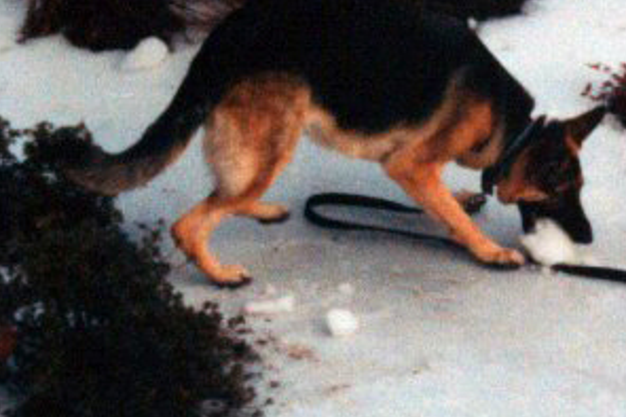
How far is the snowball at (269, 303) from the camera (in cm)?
425.2
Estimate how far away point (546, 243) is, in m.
4.547
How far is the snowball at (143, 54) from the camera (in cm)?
560.9
